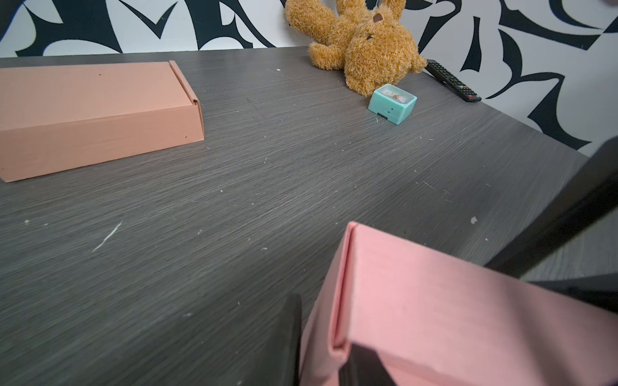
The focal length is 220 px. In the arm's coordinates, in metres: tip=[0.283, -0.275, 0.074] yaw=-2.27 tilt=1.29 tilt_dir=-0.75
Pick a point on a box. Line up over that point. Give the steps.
Box: at (451, 317)
Going straight down, the gripper lands at: (315, 309)
Offset right in the picture: about 0.037 m
Offset up in the picture: about -0.012 m
Picture right, in the arm's axes = (cos(yaw), sin(yaw)) = (cos(-2.27), sin(-2.27)) = (-0.644, -0.765)
Picture up, in the arm's axes = (-sin(yaw), cos(yaw)) = (0.765, -0.644)
Move = offset right * picture right + offset up * picture up = 0.037 * (-0.644, -0.765) + (-0.012) * (0.765, -0.644) = (-0.033, -0.021) m
New position = tip + move = (0.283, -0.275) + (-0.033, -0.021) = (0.250, -0.296) m
Distance to move = sqrt((-0.033)^2 + (-0.021)^2) = 0.039 m
Already lined up (within 0.02 m)? 0.039 >= 0.02, so no
